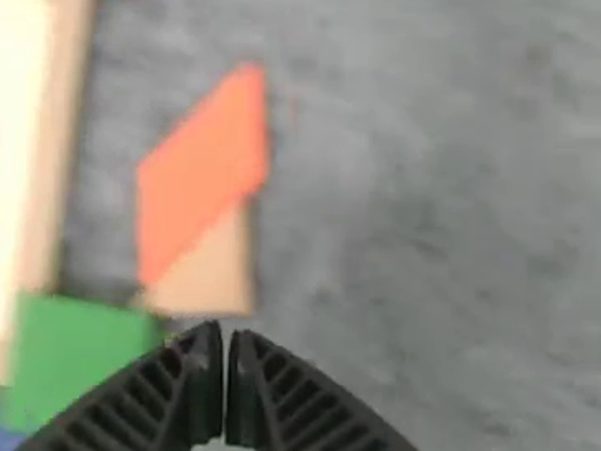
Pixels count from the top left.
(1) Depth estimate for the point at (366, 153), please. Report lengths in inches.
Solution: about 9.2 inches
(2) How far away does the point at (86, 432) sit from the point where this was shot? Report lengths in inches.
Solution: about 3.9 inches
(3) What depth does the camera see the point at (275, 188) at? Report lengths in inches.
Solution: about 9.0 inches
